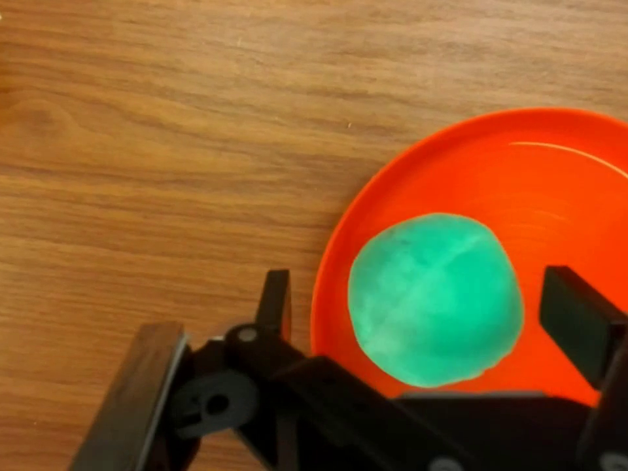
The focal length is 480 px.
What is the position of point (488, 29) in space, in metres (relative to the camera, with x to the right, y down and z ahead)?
(0.080, -0.094, 0.216)

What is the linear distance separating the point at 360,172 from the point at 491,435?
6.13 inches

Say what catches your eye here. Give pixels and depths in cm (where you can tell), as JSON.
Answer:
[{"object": "green ball", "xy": [435, 299]}, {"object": "orange-red plate", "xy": [608, 197], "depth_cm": 21.7}]

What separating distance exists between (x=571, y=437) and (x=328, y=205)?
15.8 cm

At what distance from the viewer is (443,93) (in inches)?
8.65

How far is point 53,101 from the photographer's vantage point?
0.23 m

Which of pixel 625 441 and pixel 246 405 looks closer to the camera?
pixel 625 441

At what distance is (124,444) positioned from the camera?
0.08 metres

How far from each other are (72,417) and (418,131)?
219mm

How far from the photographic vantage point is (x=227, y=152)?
0.23 m

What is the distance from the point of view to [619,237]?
0.718 ft

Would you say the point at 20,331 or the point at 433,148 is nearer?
the point at 433,148

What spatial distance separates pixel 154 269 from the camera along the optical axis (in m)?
0.23

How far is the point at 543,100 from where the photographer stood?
21.7cm

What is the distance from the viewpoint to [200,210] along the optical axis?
0.759 ft

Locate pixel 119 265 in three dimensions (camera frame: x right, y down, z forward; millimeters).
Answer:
(-93, 14, 235)

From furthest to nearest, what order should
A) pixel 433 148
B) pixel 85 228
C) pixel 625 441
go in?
pixel 85 228
pixel 433 148
pixel 625 441

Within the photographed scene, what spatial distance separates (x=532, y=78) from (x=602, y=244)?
85mm
